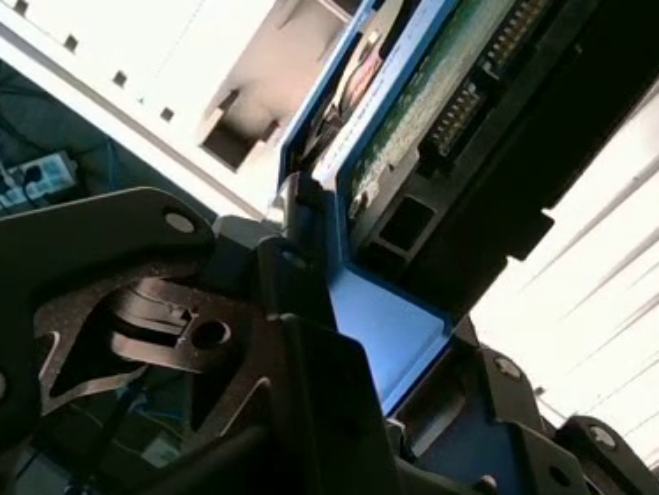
farther target (the surface at (11, 154), the surface at (161, 344)) ... surface at (11, 154)
3D dist the surface at (224, 90) to the surface at (170, 353) (inches) ... 15.0
nearer to lens (the surface at (656, 7) / the surface at (224, 90)) ... surface at (656, 7)
the surface at (598, 117) distance to camera (inches) ... 4.7
